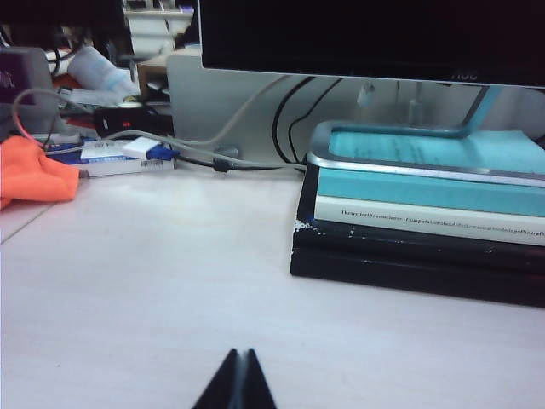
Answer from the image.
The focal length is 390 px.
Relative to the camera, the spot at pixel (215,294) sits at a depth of 0.37 meters.
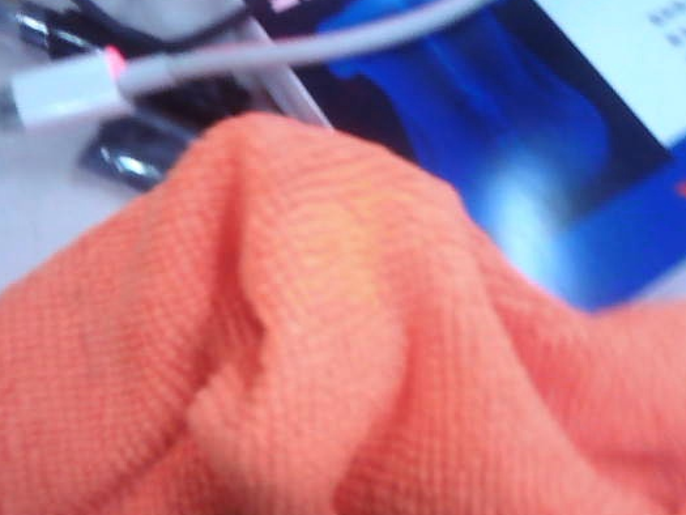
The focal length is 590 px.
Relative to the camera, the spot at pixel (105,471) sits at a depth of 0.07 meters.
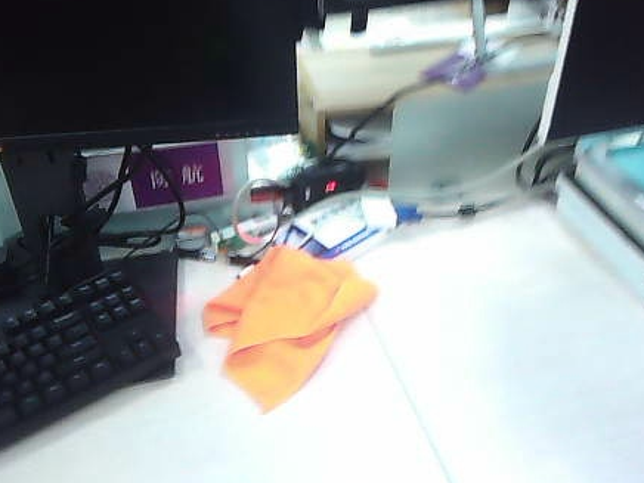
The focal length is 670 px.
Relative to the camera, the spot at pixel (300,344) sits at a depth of 0.73 meters.
